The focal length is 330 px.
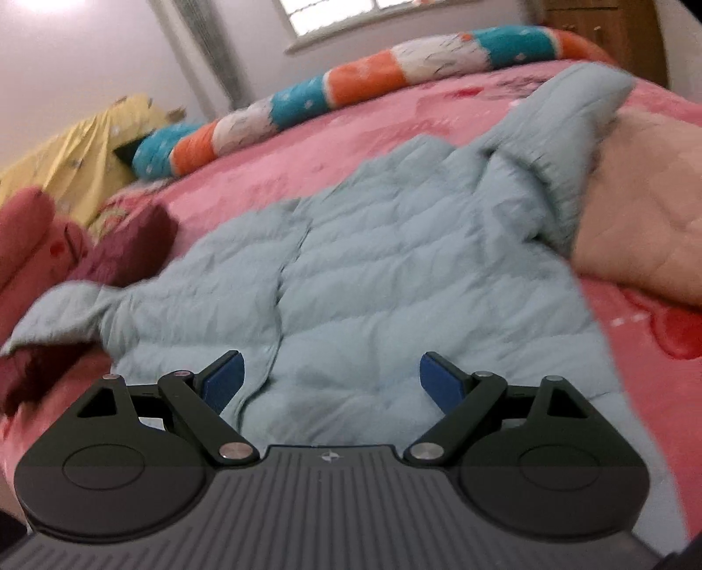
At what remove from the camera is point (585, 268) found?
190mm

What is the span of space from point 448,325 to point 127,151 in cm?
157.6

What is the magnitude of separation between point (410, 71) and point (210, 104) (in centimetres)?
193.2

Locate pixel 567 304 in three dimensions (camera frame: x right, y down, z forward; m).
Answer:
(0.134, 0.006, 0.165)

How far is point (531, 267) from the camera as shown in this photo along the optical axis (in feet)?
0.627

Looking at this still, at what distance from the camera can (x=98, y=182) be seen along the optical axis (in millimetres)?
1056

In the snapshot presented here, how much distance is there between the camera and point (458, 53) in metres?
0.720

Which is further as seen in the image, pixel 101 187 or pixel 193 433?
pixel 101 187

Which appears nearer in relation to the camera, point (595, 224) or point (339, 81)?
point (595, 224)

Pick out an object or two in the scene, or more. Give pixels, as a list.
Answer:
- peach cushion (645,206)
- pink bed (461,101)

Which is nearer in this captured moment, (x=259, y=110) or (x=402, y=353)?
(x=402, y=353)

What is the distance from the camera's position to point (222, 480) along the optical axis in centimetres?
4.9

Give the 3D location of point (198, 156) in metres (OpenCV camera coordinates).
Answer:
(-0.532, -0.492, 1.020)

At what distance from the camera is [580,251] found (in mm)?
192

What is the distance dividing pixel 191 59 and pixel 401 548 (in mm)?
2748

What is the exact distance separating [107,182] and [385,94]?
1.191 metres

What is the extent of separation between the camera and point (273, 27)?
1709 mm

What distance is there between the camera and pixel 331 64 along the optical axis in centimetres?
186.3
